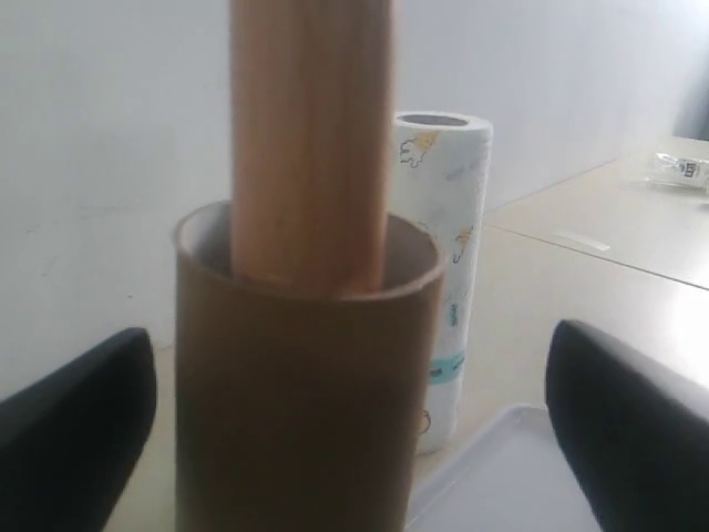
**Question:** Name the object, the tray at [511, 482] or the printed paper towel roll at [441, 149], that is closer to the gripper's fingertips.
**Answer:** the printed paper towel roll

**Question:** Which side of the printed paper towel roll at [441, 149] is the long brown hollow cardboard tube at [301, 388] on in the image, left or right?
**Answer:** left

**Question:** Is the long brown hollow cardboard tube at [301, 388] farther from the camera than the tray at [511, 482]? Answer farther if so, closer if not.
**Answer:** closer

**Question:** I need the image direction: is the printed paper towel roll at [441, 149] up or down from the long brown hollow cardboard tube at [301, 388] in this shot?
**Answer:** up

